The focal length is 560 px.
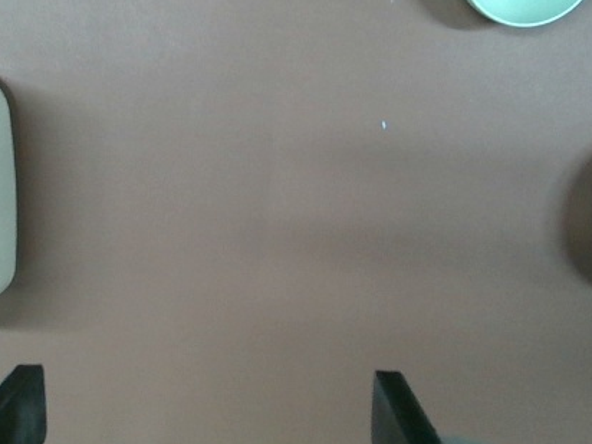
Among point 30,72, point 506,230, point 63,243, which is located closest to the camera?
point 30,72

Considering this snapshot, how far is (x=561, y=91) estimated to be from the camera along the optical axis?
0.603 metres

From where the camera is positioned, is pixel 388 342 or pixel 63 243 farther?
pixel 388 342

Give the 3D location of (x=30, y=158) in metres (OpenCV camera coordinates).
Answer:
(-0.285, -0.068, 0.571)

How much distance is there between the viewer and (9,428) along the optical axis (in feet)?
0.412

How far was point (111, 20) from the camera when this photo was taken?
54.2 cm

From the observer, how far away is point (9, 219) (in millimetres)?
547

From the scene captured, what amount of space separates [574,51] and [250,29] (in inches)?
13.22

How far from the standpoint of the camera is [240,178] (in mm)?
596

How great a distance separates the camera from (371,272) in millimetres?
638

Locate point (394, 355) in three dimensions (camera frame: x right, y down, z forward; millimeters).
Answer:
(112, 154, 667)

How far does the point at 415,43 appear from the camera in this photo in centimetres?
57.6

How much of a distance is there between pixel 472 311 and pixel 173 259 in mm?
344

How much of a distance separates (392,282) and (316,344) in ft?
0.369

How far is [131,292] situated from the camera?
0.620 m

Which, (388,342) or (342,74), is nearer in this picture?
(342,74)

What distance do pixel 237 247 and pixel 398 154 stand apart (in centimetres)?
20.1

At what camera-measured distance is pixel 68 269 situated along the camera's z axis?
1.988 feet

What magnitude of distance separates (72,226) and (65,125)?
0.363ft

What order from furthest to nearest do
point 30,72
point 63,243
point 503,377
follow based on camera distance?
point 503,377
point 63,243
point 30,72

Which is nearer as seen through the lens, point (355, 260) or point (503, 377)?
point (355, 260)

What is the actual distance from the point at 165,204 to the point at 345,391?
0.998ft

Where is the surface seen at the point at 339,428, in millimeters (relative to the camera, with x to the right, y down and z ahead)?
(51, 246, 686)
